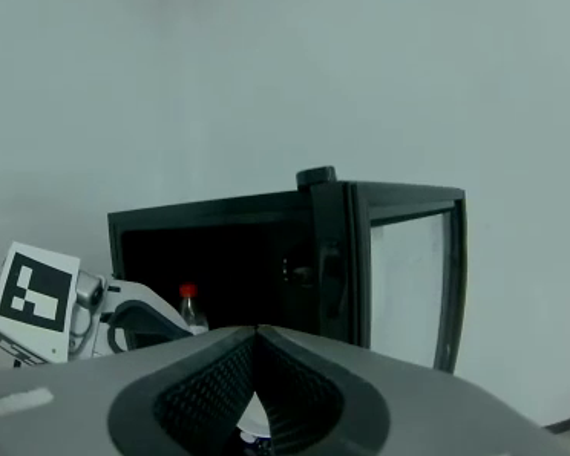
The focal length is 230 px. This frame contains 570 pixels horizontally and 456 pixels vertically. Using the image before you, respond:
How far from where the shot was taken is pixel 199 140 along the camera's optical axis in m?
0.781

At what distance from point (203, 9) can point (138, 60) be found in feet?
1.262

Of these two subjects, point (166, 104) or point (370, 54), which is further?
point (166, 104)

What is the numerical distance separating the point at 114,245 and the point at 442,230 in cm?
60.2

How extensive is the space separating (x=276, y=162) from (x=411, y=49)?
0.550 meters

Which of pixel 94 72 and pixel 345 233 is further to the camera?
pixel 94 72

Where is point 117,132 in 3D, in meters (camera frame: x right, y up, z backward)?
(-0.542, 0.313, -0.606)

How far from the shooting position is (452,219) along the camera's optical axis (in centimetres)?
40.5

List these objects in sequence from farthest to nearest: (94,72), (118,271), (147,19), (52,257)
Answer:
1. (147,19)
2. (94,72)
3. (118,271)
4. (52,257)

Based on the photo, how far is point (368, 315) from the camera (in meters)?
0.183

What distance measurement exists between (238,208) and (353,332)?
0.176m

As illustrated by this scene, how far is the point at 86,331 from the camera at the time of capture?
154 millimetres

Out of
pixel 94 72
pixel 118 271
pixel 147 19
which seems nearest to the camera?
pixel 118 271

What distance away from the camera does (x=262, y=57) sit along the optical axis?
2.261ft

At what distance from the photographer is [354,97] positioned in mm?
620

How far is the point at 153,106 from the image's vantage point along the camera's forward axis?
0.739 m

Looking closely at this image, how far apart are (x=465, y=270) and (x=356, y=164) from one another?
385 millimetres

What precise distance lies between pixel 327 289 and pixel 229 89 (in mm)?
805

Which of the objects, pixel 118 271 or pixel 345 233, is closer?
pixel 345 233

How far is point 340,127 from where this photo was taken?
642 millimetres

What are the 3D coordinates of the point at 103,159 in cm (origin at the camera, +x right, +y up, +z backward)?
(-55.0, 20.7, -56.5)

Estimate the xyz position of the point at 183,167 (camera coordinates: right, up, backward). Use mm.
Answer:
(-383, 229, -806)

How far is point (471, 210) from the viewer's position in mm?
552
